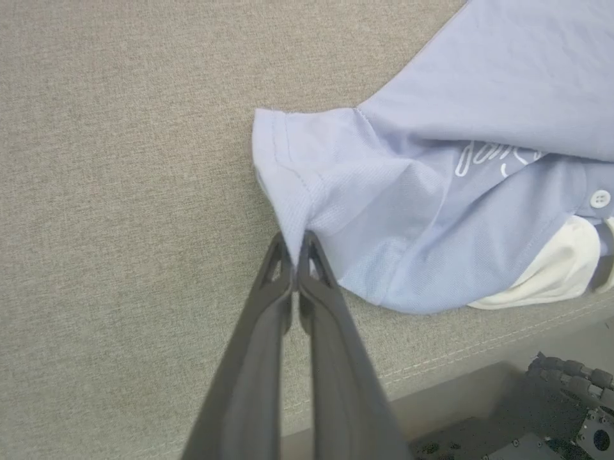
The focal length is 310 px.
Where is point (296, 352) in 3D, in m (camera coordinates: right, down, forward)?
(-0.006, 0.072, 0.186)

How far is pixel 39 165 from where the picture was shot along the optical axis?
0.17 meters

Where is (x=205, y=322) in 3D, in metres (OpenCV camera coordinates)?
(-0.058, 0.053, 0.176)

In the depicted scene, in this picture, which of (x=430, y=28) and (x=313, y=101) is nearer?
(x=313, y=101)

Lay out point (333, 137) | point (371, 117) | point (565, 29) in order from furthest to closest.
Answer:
point (565, 29) → point (371, 117) → point (333, 137)

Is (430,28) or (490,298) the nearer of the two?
(490,298)

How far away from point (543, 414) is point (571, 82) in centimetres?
42.9

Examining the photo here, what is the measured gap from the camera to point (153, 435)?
0.17 meters

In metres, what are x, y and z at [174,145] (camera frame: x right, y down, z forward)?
(-0.080, -0.052, 0.181)

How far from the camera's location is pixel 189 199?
0.18 metres

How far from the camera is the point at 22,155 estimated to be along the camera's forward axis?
16.6cm

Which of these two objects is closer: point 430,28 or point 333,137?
point 333,137

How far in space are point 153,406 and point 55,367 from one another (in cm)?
5.7

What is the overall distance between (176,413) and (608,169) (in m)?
0.32

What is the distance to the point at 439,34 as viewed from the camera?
23.0cm

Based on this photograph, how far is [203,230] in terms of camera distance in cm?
17.8

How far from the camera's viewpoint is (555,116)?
220 mm

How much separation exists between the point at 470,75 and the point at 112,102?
245mm

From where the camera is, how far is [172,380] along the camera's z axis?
17.2 centimetres

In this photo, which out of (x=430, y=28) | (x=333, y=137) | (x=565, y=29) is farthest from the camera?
(x=565, y=29)

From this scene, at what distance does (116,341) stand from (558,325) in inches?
11.49

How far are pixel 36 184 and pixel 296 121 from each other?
157 millimetres

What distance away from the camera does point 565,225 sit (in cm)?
20.0
